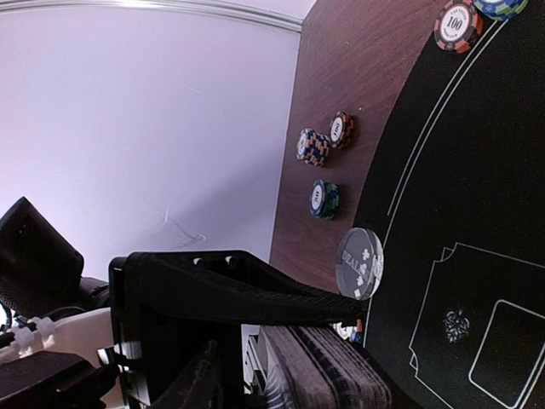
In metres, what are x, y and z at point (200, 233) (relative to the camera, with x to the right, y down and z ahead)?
(-0.155, 0.065, 0.574)

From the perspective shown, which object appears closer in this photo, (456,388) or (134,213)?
(456,388)

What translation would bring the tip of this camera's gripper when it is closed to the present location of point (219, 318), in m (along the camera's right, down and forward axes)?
(-0.020, -0.017, -0.005)

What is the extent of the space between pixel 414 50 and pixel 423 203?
0.404 feet

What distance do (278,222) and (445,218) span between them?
0.373 meters

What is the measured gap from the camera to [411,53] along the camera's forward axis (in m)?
0.192

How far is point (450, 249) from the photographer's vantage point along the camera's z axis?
14.0 centimetres

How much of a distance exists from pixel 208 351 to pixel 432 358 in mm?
130

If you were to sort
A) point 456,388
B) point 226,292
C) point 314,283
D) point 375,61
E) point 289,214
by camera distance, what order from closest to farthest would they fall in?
1. point 226,292
2. point 456,388
3. point 375,61
4. point 314,283
5. point 289,214

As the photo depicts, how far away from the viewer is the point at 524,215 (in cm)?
9.7

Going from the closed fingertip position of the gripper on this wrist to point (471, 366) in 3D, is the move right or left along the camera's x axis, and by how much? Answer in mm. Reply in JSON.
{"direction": "right", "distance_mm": 96}

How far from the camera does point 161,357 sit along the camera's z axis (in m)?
0.098

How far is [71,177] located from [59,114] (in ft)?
0.470

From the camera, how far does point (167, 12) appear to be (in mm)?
529

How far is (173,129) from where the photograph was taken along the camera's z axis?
54.6 centimetres

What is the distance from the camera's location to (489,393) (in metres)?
0.090

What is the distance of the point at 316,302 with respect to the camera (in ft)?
0.296

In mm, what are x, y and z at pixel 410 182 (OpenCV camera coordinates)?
(92, -13, 184)

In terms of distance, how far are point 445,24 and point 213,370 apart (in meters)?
0.223

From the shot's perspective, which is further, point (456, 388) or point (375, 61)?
point (375, 61)

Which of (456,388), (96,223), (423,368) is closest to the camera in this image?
(456,388)

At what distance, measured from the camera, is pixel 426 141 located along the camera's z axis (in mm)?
172

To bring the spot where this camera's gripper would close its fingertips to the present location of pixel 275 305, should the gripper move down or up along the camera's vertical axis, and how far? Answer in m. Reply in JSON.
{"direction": "up", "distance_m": 0.022}

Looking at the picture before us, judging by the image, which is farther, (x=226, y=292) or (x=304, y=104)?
(x=304, y=104)

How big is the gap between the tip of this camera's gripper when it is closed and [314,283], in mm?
237

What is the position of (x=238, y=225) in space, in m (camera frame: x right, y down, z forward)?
(-0.077, 0.048, 0.585)

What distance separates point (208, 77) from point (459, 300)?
0.585 meters
